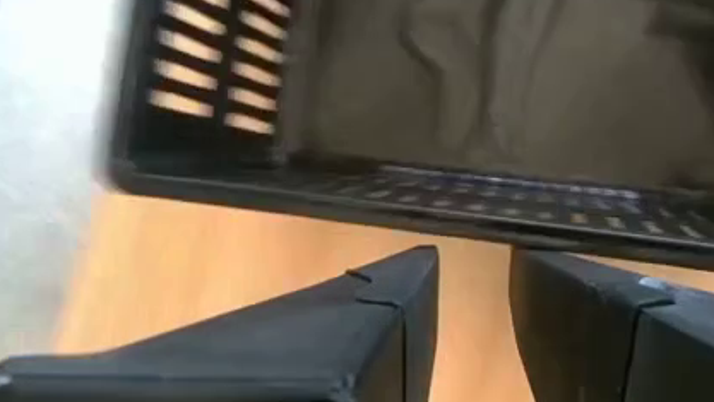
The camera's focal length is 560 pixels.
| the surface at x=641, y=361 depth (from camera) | 5.8 centimeters. |
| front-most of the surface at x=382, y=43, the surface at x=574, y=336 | The surface at x=574, y=336. |
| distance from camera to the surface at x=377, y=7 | 20.4 centimeters. |
